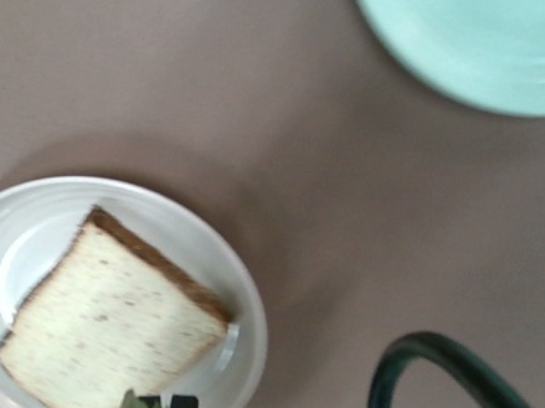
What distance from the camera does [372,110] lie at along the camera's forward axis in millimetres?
299

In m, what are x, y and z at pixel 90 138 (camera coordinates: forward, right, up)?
(0.304, -0.100, 0.036)

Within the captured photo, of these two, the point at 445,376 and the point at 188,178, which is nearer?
the point at 188,178

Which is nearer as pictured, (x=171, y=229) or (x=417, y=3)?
(x=417, y=3)

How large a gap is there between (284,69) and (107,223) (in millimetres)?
127

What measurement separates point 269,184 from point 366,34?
0.297ft

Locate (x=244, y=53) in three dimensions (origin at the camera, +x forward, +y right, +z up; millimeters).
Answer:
(287, -14, 75)

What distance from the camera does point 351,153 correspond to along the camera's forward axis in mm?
308

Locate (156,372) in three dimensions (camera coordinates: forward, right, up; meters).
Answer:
(0.346, -0.072, -0.105)

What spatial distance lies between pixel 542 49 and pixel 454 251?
11.3 cm

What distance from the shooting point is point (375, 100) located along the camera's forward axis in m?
0.297

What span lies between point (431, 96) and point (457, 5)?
4.4 cm

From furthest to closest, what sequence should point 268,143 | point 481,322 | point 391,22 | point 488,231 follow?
point 481,322 > point 488,231 > point 268,143 > point 391,22

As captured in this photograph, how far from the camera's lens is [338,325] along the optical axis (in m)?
0.351

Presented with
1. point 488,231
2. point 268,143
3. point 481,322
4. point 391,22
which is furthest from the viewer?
point 481,322

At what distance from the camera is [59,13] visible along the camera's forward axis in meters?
0.278

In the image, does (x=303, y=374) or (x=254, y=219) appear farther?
(x=303, y=374)

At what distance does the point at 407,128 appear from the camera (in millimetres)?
303

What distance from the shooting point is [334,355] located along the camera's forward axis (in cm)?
36.0

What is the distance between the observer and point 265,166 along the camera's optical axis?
12.24 inches

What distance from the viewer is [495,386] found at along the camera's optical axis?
5.30 inches

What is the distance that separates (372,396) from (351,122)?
169 millimetres

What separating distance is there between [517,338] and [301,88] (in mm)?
201
